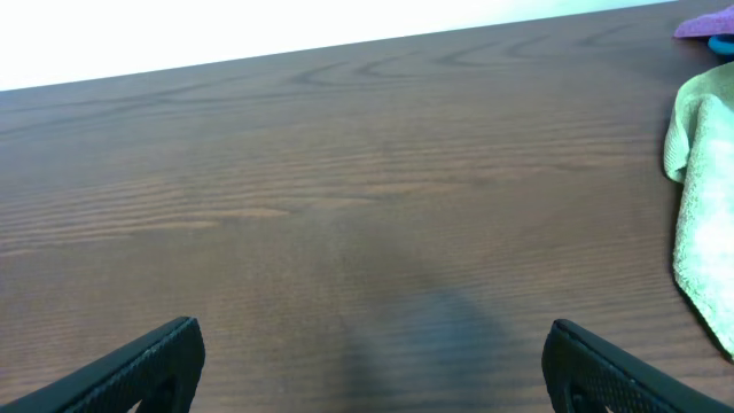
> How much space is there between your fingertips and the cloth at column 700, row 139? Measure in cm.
Something like 37.1 centimeters.
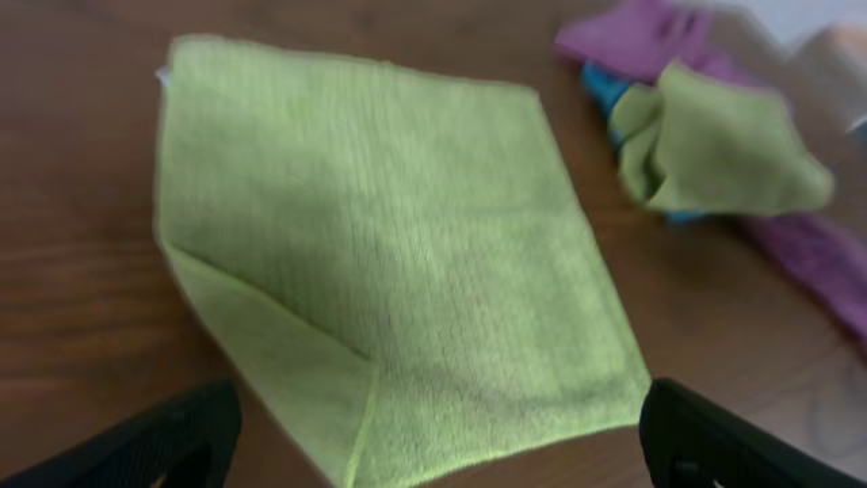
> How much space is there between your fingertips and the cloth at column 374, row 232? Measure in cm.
Something like 20.0 centimeters.
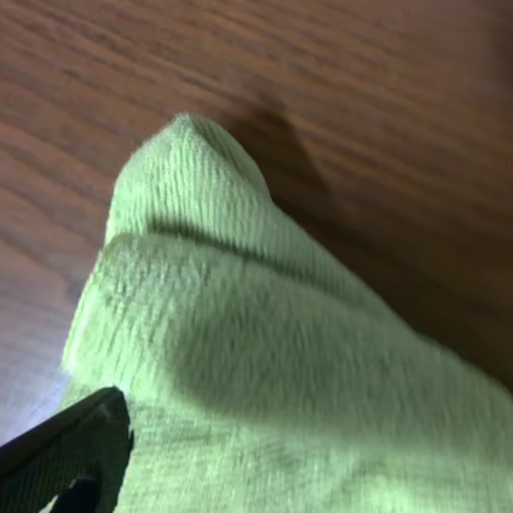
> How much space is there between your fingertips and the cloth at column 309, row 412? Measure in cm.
Something like 3.5 centimeters.
